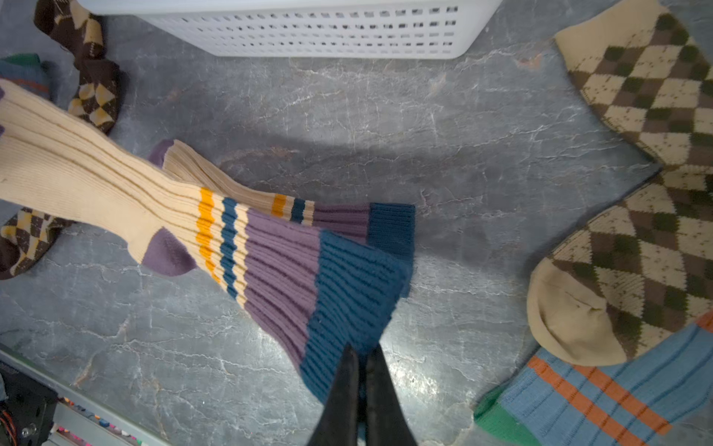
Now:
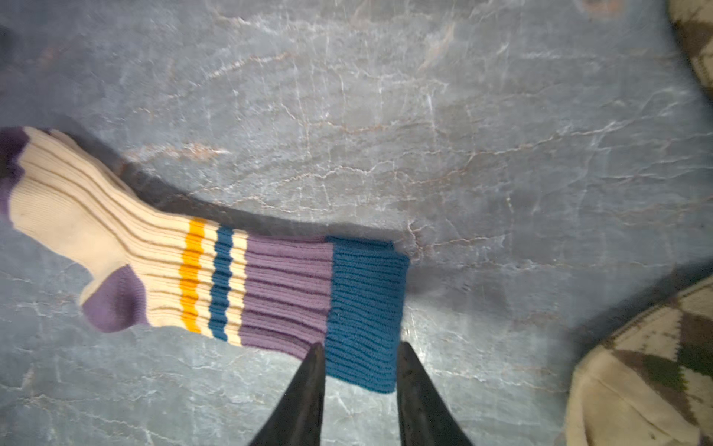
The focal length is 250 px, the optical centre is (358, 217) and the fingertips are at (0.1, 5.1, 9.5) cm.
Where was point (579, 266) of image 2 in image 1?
[530, 212]
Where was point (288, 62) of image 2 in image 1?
[342, 96]
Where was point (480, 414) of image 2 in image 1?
[473, 318]
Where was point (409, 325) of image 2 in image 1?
[423, 259]
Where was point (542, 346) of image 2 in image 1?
[511, 266]
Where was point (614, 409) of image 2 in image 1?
[556, 295]
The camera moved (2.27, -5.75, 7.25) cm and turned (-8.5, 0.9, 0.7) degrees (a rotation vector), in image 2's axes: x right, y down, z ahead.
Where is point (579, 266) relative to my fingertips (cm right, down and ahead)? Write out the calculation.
In image 1: (530, 212)
Lens distortion: small
Corrected for the turn = (530, 212) rotated by (8.5, -0.9, -0.7) degrees = (526, 173)
Parallax in y = 173 − 266 = -93 px
Pixels from centre = 173 − 217 = -44 px
Depth = (focal length × move down − pixels from centre × move ahead) ÷ parallax = (250 × (-5.75) − (-44) × 7.25) ÷ (-93) = (-1437.5 − (-319)) ÷ (-93) = -1118.5 ÷ (-93) = 12.0 cm
Right of the camera ≈ 10.6 cm
Down from the camera ≈ 2.2 cm
From the fingertips = (right, down, depth) − fingertips = (10.6, 2.2, 12.0) − (0.1, 5.1, 9.5) = (10.5, -2.9, 2.5) cm
Would closing now pinch that exact spot? no
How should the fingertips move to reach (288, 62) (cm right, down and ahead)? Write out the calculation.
In image 1: (342, 96)
Lens distortion: small
Corrected for the turn = (342, 96) rotated by (8.5, -0.9, -0.7) degrees = (335, 46)
Parallax in x = 335 − 288 = 47 px
Pixels from centre = 335 − 358 = -23 px
Depth = (focal length × move right − pixels from centre × move ahead) ÷ parallax = (250 × 2.27 − (-23) × 7.25) ÷ 47 = (567.5 − (-166.75)) ÷ 47 = 734.25 ÷ 47 = 15.6 cm
Right of the camera ≈ -4.3 cm
Down from the camera ≈ -8.9 cm
From the fingertips = (right, down, depth) − fingertips = (-4.3, -8.9, 15.6) − (0.1, 5.1, 9.5) = (-4.4, -14.0, 6.1) cm
Would closing now pinch that exact spot? no
